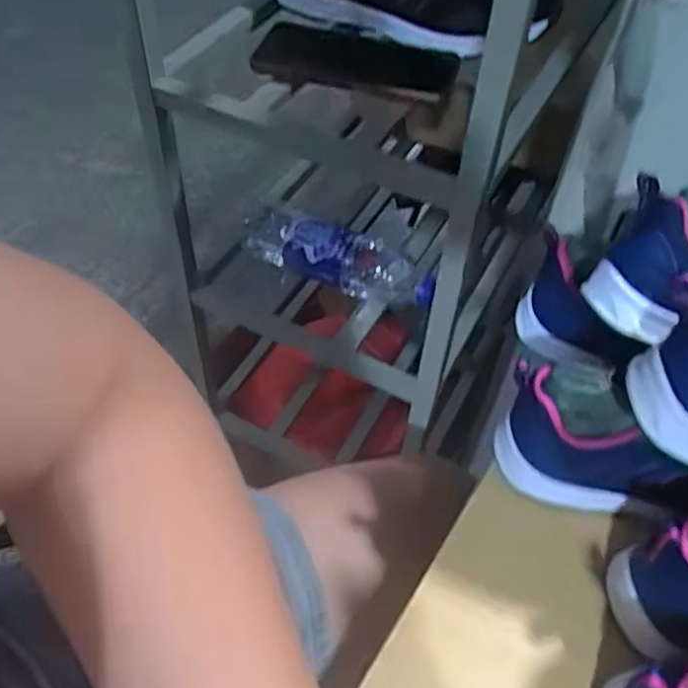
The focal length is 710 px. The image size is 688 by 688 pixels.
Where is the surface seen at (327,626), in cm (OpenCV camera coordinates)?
(-1.1, 17.7, 44.1)

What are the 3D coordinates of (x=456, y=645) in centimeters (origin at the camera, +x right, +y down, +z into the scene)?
(6.1, 16.3, 38.2)

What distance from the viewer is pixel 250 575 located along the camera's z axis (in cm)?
26.2

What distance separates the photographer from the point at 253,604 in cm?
26.5

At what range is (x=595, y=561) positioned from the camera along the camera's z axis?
412mm

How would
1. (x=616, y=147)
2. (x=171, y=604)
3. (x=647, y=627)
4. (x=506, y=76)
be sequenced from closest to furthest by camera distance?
(x=171, y=604)
(x=647, y=627)
(x=506, y=76)
(x=616, y=147)

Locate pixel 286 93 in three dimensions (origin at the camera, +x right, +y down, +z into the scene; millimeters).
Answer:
(-46, -201, 566)

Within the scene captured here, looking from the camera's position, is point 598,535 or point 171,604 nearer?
point 171,604

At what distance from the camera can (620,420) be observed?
0.396 meters

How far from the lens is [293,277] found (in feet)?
2.373

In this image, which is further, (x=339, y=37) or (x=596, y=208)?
(x=339, y=37)

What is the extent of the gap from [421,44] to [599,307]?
12.91 inches

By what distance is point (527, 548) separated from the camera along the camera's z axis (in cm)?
41.3

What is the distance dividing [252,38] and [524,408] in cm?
45.4

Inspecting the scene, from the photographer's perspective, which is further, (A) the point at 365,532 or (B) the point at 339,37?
(B) the point at 339,37

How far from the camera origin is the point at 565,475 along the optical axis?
0.417 metres

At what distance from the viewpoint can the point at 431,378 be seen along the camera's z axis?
2.182 ft

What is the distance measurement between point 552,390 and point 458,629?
141 millimetres

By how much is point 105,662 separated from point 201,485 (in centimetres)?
7.1

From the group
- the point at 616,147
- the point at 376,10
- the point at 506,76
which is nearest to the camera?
the point at 506,76

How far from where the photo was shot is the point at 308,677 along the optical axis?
0.278 metres

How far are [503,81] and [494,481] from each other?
24.0 cm

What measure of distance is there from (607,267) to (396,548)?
0.770ft
